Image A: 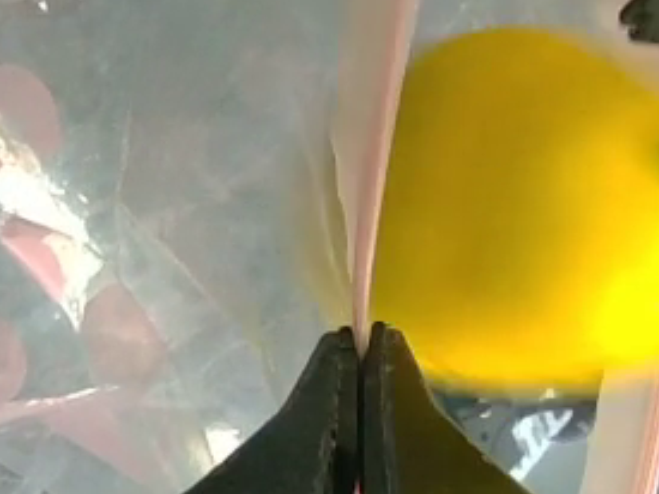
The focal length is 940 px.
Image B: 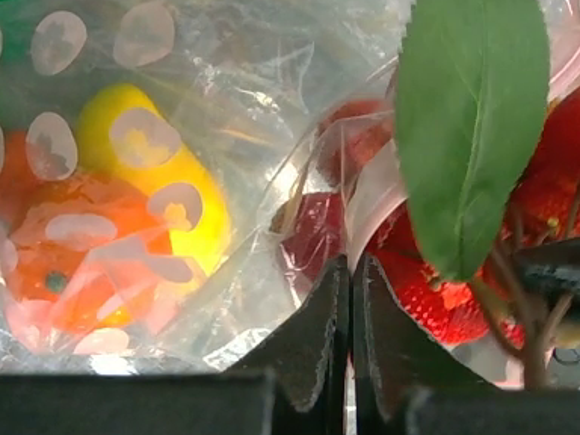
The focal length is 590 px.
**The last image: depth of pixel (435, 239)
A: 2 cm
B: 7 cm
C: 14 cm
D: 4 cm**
C

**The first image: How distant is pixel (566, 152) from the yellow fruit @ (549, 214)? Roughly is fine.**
1 cm.

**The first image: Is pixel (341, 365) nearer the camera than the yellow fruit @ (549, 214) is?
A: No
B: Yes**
B

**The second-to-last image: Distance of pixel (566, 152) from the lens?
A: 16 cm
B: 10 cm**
A

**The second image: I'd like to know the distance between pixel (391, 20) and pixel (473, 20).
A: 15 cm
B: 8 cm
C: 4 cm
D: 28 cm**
D

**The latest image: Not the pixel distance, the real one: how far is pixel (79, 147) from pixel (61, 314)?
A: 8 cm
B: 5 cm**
A

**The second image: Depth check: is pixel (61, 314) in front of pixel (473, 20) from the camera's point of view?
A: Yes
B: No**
B

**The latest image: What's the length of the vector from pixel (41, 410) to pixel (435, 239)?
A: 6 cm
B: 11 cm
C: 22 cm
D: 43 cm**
B

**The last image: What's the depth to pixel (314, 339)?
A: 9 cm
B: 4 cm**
A

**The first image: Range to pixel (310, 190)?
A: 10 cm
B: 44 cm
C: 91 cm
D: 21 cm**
B

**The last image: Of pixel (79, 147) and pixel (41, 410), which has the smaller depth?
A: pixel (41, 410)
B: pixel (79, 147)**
A

